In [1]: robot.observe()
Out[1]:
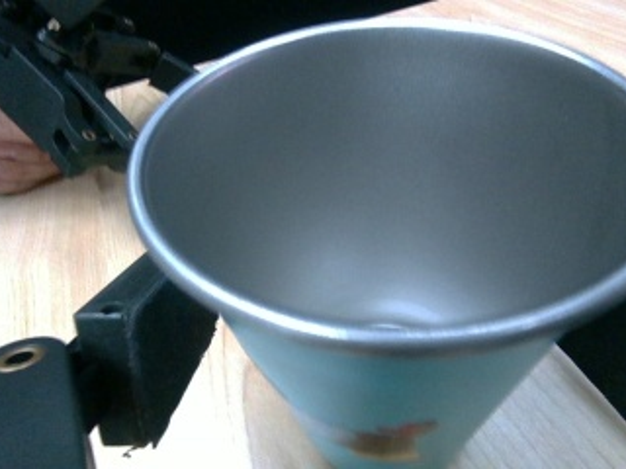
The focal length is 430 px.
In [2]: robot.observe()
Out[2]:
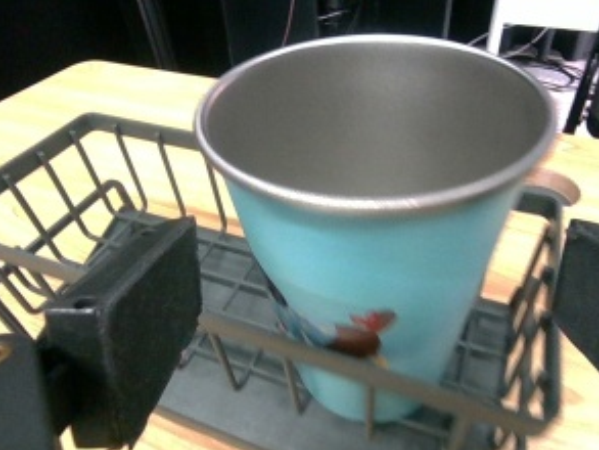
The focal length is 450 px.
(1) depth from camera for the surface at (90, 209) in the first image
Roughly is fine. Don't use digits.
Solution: Twenty-four centimetres.
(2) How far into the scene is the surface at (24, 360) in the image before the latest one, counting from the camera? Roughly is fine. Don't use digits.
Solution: Six centimetres.
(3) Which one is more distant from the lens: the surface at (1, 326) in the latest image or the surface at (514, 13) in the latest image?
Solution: The surface at (514, 13) in the latest image.
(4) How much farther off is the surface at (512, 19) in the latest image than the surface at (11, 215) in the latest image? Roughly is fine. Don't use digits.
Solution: One hundred eighteen centimetres.
